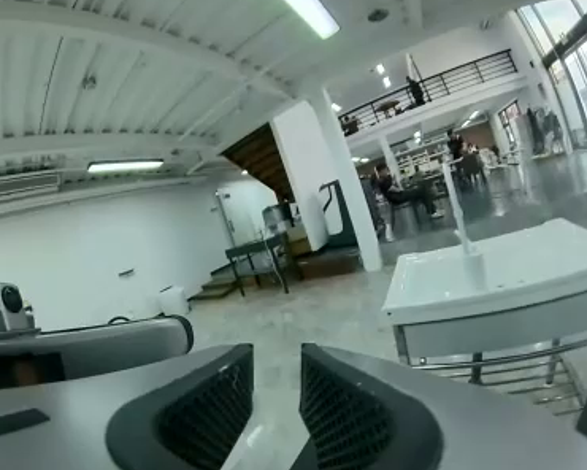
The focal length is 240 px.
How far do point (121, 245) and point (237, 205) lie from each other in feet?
8.631

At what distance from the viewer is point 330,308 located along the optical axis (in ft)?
8.302

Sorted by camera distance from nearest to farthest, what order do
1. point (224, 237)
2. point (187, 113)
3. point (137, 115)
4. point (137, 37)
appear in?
point (137, 37) → point (137, 115) → point (187, 113) → point (224, 237)

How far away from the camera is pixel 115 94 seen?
1852mm

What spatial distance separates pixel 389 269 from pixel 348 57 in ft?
9.190

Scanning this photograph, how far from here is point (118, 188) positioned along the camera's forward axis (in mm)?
3534

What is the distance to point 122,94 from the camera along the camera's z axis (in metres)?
1.913

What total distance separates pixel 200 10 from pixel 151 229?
3.838 metres

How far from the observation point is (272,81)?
2743 millimetres

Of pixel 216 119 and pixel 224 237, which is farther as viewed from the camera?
pixel 224 237

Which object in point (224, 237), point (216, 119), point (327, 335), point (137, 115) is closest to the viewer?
point (327, 335)

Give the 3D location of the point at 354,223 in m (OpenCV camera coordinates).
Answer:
(0.822, -0.158, 3.186)

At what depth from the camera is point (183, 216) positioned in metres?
4.792

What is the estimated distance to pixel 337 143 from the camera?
3.090 metres

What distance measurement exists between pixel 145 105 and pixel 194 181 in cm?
285.1

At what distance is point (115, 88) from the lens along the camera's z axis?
1770mm

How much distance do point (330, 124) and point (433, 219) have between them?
2.120 metres

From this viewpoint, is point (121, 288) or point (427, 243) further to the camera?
point (121, 288)

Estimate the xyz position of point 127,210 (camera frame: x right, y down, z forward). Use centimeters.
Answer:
(-304.2, -44.5, 381.4)

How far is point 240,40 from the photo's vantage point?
6.226 feet

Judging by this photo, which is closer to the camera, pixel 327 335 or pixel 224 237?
pixel 327 335

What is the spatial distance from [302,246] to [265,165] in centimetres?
203.3

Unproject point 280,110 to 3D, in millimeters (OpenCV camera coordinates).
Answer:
(-183, -1872, 3345)
